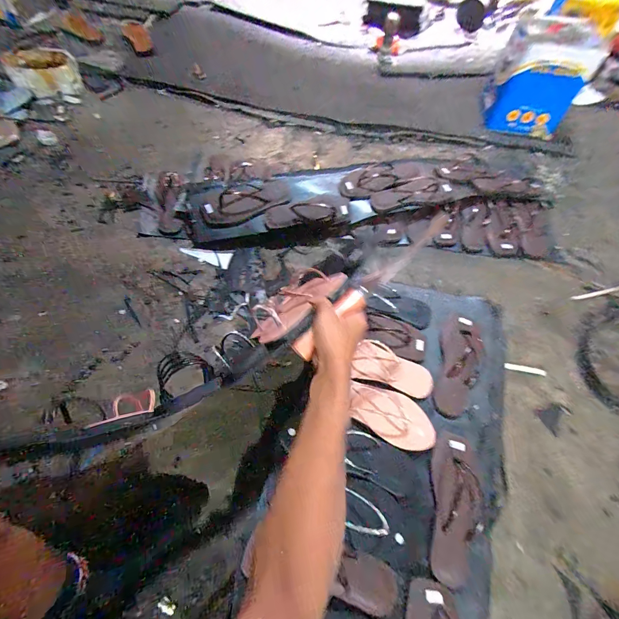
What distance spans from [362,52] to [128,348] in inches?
61.95

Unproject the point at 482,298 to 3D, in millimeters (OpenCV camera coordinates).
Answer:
(438, -29, 779)

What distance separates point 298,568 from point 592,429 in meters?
0.70

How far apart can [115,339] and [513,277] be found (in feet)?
3.20

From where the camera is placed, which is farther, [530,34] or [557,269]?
[530,34]

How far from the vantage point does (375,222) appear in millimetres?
845

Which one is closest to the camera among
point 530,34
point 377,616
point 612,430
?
point 377,616

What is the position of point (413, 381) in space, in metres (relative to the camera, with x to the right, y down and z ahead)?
(0.223, 0.154, 0.659)

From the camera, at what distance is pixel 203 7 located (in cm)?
135.0

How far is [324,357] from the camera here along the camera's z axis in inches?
15.95

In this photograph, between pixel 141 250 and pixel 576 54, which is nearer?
pixel 141 250

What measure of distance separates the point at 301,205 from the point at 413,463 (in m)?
0.66

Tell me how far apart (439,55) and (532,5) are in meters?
0.39

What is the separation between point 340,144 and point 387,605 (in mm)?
1199

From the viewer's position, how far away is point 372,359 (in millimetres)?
661

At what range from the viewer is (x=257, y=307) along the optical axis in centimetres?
75.0

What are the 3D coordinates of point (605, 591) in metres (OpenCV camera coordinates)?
(0.494, 0.471, 0.514)

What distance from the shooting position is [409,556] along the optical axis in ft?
1.66

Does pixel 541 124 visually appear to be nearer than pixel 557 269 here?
No

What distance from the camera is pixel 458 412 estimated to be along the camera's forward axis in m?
0.63

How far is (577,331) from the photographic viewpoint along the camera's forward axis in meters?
0.75

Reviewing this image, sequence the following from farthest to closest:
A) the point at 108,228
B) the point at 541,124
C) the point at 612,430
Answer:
the point at 541,124
the point at 108,228
the point at 612,430

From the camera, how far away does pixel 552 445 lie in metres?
0.63
